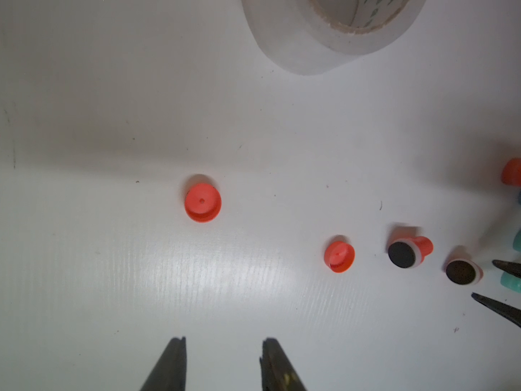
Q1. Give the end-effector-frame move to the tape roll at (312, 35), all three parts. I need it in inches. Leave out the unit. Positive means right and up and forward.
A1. +1.8, +4.3, +3.4

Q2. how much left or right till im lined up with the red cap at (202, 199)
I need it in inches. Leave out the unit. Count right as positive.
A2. -0.6

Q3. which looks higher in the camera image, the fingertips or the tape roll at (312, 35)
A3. the tape roll at (312, 35)

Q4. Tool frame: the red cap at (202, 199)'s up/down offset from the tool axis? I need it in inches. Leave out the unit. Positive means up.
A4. +0.8

